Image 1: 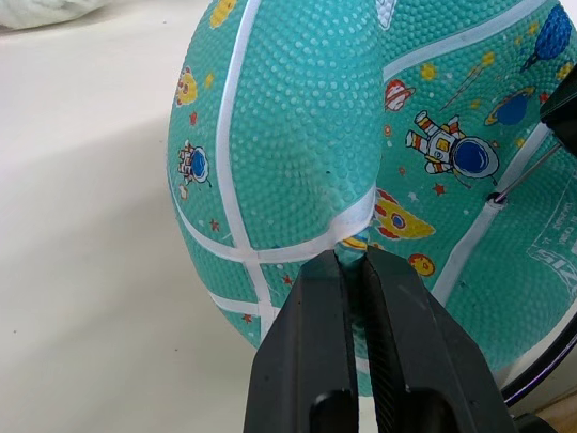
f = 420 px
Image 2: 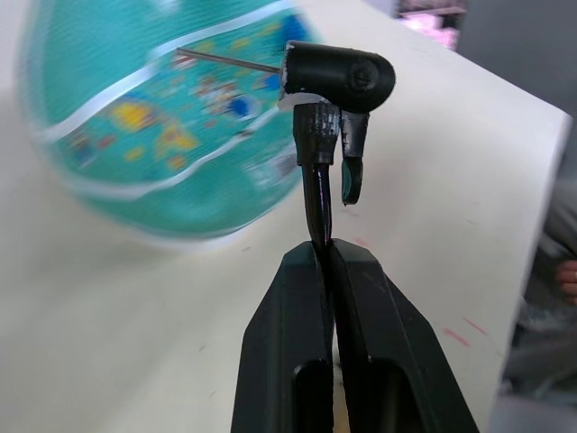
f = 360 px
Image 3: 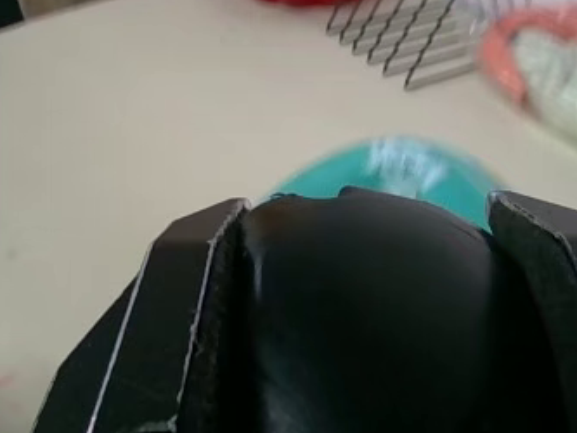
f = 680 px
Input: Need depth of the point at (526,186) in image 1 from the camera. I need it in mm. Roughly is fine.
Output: 157
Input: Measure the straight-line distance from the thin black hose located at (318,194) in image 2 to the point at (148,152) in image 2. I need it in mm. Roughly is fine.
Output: 126
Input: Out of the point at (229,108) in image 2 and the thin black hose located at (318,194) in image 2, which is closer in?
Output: thin black hose located at (318,194) in image 2
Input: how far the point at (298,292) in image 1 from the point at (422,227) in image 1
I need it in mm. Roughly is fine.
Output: 99
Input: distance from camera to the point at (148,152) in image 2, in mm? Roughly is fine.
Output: 186
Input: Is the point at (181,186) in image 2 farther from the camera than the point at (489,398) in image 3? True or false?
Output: true
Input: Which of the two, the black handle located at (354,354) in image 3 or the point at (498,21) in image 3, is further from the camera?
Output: point at (498,21) in image 3
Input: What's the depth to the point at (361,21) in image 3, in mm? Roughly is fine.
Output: 774
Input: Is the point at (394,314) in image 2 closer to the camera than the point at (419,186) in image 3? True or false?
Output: true
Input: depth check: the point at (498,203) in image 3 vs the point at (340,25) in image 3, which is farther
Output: point at (340,25) in image 3
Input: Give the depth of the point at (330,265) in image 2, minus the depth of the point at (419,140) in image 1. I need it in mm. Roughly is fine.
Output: -74
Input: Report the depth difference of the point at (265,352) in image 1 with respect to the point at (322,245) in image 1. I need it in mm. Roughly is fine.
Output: -31
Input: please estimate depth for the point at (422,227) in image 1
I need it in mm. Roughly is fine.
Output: 163
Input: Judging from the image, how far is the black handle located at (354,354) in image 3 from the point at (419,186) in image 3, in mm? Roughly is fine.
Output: 240
